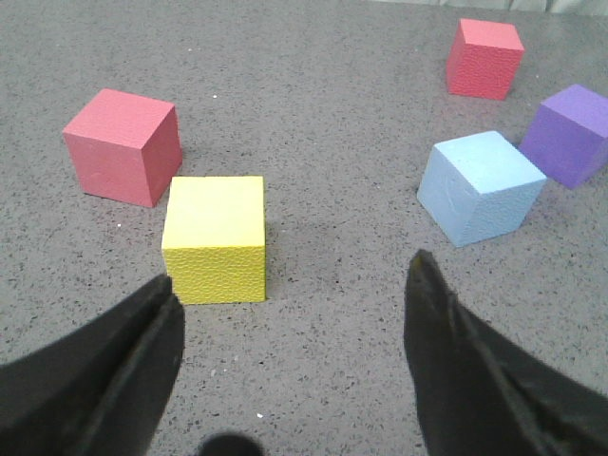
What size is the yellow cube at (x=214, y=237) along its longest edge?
83 mm
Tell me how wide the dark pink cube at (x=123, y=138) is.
94 mm
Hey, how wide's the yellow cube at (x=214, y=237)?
59 mm
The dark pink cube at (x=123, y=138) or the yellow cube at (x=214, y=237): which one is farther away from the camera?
the dark pink cube
